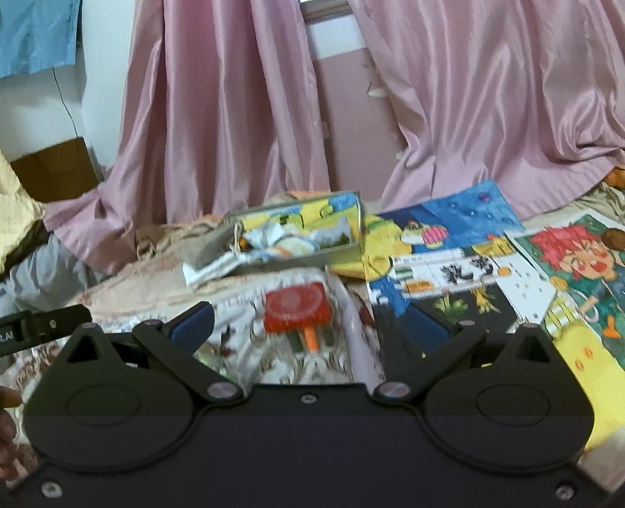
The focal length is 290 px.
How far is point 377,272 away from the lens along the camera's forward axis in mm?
489

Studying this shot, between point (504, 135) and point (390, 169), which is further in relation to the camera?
point (390, 169)

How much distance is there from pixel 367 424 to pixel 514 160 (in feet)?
2.53

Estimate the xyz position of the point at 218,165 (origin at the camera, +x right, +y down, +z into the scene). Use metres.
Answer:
(-0.281, -0.264, 0.770)

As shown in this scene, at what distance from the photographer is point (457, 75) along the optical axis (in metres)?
0.54

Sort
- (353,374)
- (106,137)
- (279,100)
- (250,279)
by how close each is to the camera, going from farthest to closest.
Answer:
(106,137) → (279,100) → (250,279) → (353,374)

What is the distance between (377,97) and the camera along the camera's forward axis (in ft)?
2.33

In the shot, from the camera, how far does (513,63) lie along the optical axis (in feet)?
1.53

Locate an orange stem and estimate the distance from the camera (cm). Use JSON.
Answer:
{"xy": [312, 339], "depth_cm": 34.1}

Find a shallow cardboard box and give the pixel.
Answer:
[351, 210]

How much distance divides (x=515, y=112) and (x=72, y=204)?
1.20 metres

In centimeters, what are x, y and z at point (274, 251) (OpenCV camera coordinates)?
(-8.0, -1.2, 53.3)

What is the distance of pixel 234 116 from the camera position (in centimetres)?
67.4

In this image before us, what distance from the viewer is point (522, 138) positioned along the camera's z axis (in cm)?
55.5

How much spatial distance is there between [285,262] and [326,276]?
0.08m

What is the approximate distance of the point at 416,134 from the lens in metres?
0.60

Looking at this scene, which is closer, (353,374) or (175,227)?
(353,374)

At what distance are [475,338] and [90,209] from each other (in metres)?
0.89

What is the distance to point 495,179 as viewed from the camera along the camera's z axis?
0.58 m
